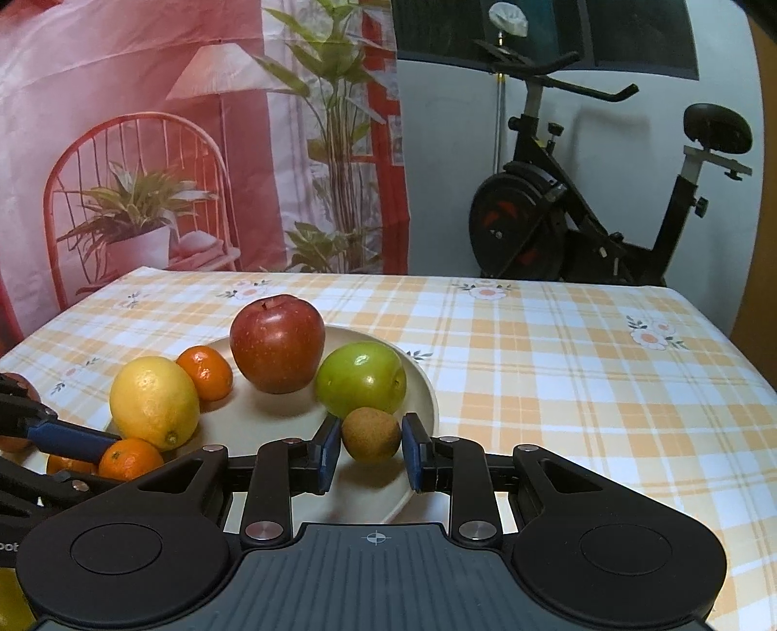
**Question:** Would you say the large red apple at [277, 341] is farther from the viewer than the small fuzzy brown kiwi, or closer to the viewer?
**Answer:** farther

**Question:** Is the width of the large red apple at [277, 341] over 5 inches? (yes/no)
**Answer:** no

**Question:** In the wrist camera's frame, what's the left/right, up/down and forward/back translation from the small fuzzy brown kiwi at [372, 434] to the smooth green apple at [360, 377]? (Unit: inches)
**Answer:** 0.2 to the left, 0.6 up and 1.9 forward

